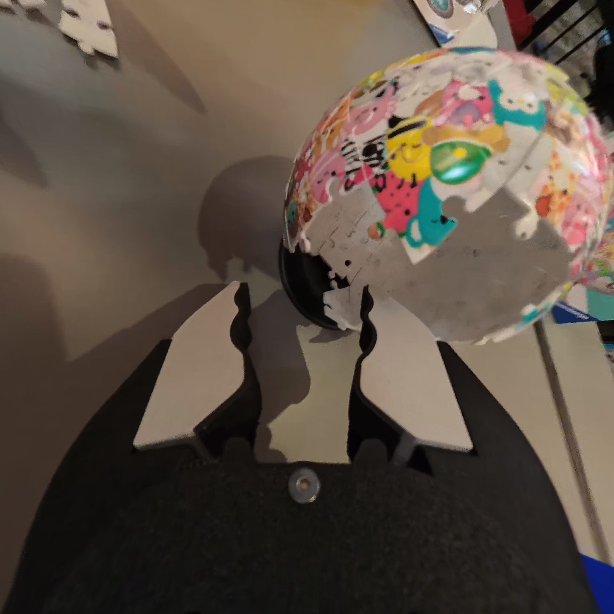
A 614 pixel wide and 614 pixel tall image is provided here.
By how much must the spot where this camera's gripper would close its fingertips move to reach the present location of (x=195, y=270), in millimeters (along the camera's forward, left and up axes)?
(5, 64, 11)

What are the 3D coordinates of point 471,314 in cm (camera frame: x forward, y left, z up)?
(9.2, -5.9, -0.3)

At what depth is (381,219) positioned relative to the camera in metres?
0.077

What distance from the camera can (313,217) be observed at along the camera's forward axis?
0.303 ft

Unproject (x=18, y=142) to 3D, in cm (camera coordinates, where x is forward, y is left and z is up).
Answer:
(12.2, 13.6, 7.8)

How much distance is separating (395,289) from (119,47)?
0.680ft

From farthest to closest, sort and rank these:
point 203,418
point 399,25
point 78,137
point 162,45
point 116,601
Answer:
point 399,25 > point 162,45 > point 78,137 > point 203,418 > point 116,601

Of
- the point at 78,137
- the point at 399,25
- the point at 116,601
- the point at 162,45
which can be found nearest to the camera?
the point at 116,601

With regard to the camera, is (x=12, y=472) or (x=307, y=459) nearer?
(x=12, y=472)

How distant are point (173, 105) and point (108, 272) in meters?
0.111

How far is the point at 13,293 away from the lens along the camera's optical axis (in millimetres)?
113

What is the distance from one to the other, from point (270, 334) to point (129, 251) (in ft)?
0.290

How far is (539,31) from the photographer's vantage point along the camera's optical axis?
182.6cm

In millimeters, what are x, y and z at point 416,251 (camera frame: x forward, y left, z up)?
(75, -32, 16)

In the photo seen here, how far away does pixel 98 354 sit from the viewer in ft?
0.402

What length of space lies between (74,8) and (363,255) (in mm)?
209

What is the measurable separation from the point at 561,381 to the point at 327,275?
1.130ft

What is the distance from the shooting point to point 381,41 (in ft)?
0.858

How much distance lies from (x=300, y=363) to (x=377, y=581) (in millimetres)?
130

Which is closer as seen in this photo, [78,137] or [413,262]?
[413,262]

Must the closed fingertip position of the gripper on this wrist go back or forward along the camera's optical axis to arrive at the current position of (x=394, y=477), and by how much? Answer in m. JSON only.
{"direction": "back", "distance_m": 0.093}

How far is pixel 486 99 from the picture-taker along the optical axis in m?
0.068

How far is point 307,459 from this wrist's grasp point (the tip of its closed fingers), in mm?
106

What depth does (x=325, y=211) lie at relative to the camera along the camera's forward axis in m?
0.088

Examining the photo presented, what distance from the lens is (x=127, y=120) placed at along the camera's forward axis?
0.474 feet

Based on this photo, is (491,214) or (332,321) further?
(332,321)

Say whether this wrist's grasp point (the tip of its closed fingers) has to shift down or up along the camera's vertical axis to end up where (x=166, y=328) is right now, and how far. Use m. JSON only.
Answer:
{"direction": "down", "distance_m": 0.022}
